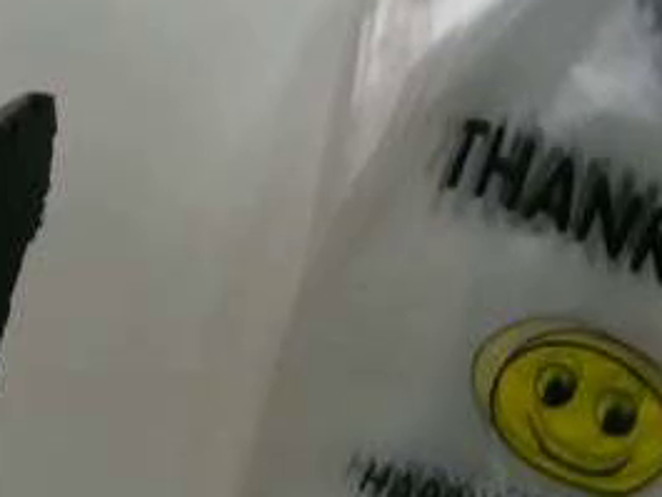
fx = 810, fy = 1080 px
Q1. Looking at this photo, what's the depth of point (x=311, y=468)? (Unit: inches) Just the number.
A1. 16.8

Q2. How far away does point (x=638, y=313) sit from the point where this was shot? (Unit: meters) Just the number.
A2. 0.430

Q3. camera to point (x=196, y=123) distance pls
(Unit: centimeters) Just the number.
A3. 40.3

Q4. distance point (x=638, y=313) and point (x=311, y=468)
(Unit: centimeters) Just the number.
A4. 17.9

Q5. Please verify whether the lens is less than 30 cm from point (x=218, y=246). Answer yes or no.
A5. No

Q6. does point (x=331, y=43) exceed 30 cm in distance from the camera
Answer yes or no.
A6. Yes

